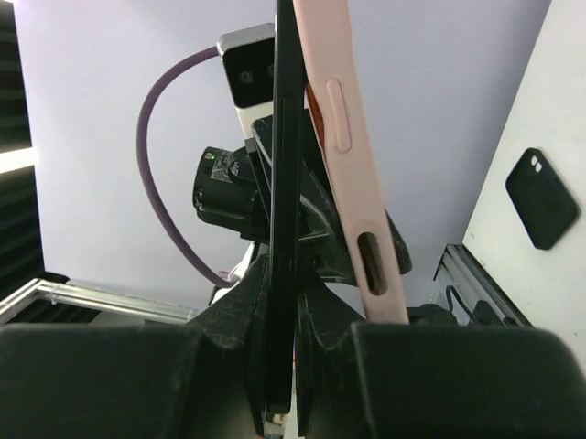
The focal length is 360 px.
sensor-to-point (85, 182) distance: 76.5 cm
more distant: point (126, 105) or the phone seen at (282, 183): Point (126, 105)
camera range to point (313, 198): 17.6 cm
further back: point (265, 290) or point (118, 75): Point (118, 75)
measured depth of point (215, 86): 66.8 cm
